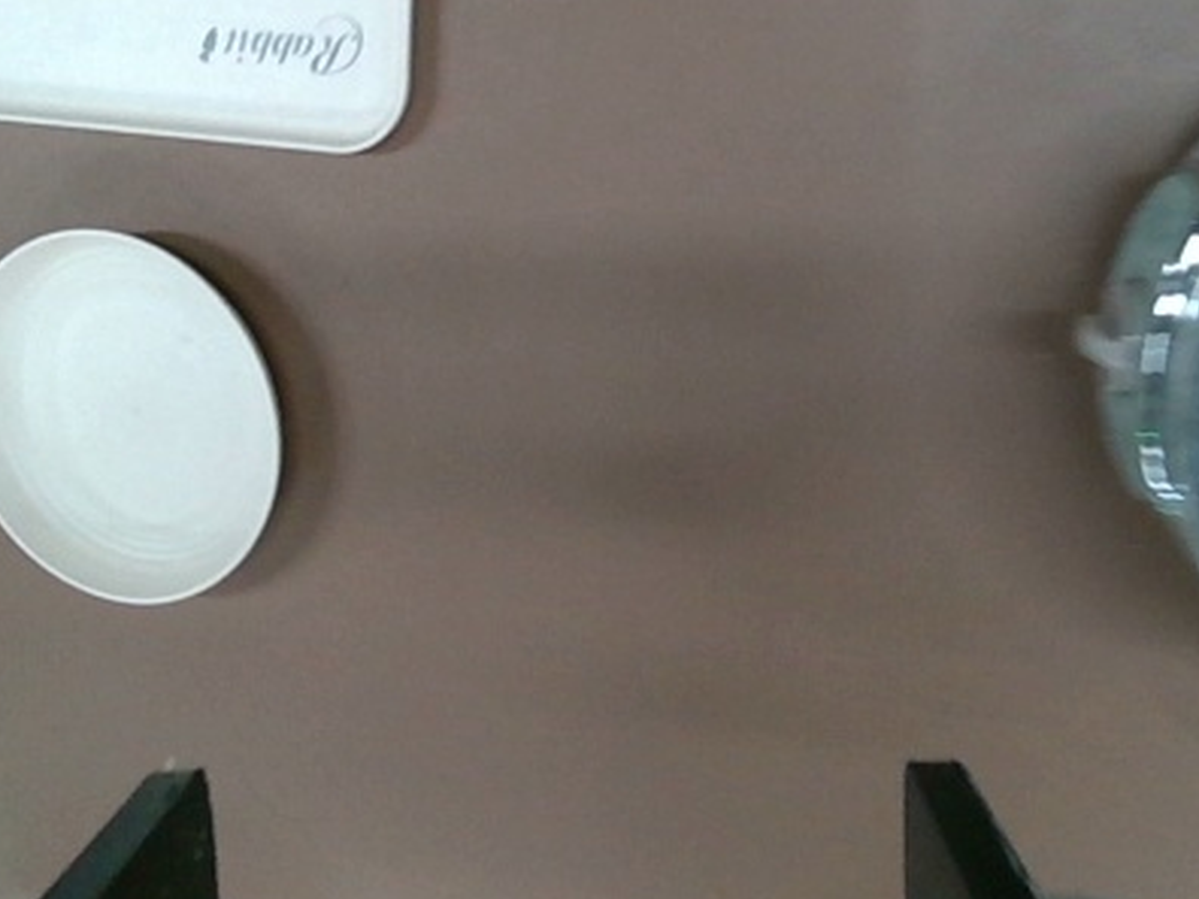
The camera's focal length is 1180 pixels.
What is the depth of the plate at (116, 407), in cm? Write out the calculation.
Physical size ≈ 20.0 cm
Edge pixels: (29, 243), (203, 589)
Apparent size = √((203 − 29)² + (589 − 243)²) = 387 px
Distance = focal length × physical size ÷ apparent size = 1180 × 20.0 ÷ 387 = 61.0 cm
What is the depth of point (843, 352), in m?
0.511
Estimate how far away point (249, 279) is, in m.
0.586
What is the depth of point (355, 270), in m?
0.568
